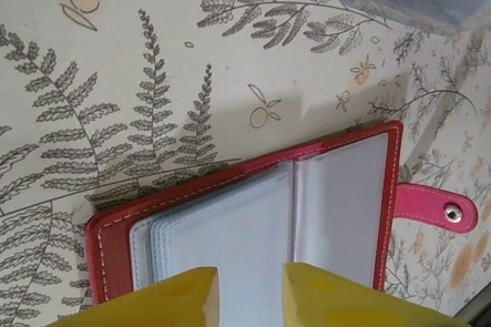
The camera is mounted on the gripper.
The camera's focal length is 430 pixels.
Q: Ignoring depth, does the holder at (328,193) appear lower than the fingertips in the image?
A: No.
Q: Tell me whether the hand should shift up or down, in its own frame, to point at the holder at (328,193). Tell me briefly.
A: Go down.
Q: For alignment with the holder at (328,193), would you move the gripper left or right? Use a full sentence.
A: To reach the holder at (328,193), the hand has to go right.
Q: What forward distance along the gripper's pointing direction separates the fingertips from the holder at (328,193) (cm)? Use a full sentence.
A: Depth-wise, along the approach, the holder at (328,193) lies in front of the fingers by 8.5 centimeters.
